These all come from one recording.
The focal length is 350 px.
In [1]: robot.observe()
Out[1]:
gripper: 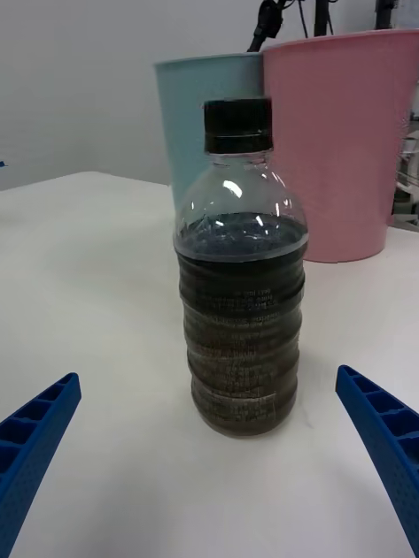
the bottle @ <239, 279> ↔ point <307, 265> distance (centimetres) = 26.7
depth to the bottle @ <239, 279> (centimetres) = 15.8
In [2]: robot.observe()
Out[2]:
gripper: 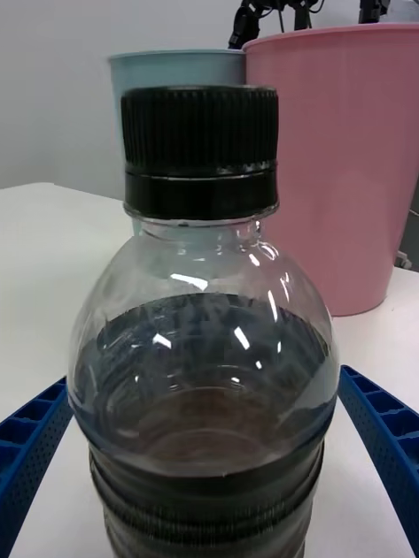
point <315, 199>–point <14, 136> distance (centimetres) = 137.2
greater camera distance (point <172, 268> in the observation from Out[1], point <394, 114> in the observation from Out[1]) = point <172, 268> in the observation from Out[1]
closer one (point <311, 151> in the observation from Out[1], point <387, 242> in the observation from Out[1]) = point <311, 151> in the observation from Out[1]
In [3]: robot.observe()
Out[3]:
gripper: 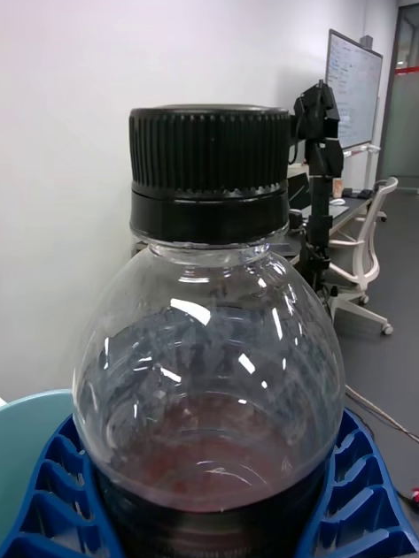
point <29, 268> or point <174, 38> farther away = point <174, 38>
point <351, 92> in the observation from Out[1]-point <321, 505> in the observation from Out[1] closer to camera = point <321, 505> in the observation from Out[1]
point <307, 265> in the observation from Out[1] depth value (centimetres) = 40.6
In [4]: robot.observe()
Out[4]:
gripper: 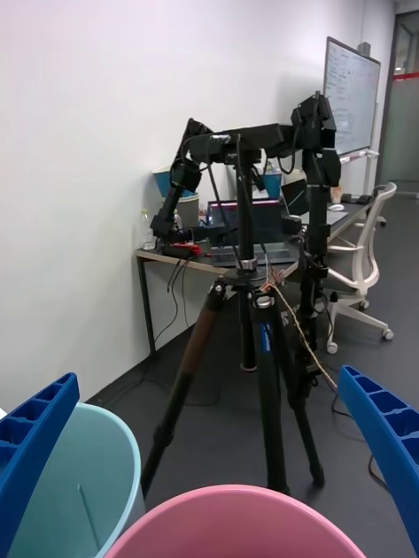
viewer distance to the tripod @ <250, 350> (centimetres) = 78.3
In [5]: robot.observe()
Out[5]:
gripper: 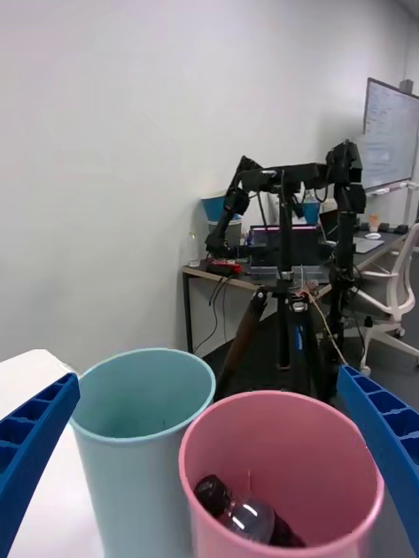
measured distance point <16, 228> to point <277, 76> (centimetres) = 192.8
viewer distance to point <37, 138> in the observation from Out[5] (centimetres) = 130.7
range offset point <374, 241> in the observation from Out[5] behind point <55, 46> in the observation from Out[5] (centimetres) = 105.4
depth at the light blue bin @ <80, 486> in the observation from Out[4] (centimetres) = 33.3
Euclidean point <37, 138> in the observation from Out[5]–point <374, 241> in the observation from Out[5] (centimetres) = 206.9
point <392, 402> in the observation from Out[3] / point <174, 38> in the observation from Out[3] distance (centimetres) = 207.0
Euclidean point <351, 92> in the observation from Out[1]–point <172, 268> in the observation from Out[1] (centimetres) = 25.8
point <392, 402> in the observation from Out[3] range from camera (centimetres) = 164.2
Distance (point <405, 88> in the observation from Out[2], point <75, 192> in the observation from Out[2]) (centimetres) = 70.1
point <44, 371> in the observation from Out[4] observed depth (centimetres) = 150.3
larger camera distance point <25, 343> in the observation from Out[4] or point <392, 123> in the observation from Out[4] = point <392, 123> in the observation from Out[4]
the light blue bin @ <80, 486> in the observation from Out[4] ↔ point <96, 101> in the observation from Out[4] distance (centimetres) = 151.2
